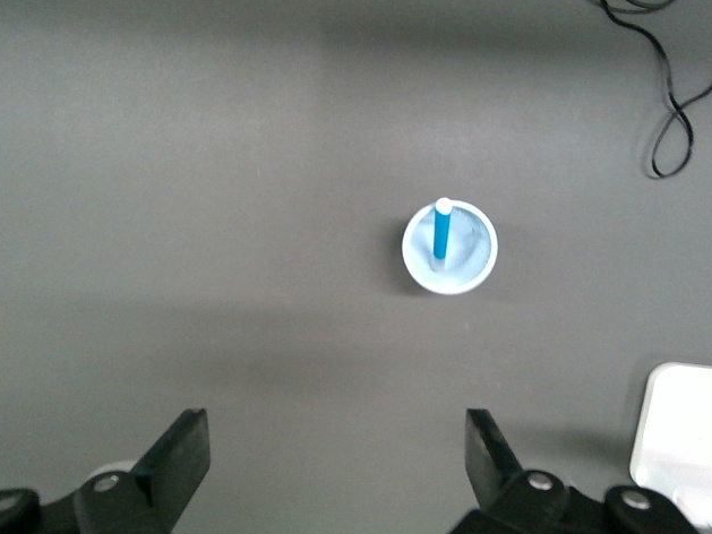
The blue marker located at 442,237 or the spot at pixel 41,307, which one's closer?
The blue marker located at 442,237.
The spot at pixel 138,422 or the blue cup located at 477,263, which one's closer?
The blue cup located at 477,263.
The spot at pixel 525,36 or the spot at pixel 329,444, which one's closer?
The spot at pixel 525,36.
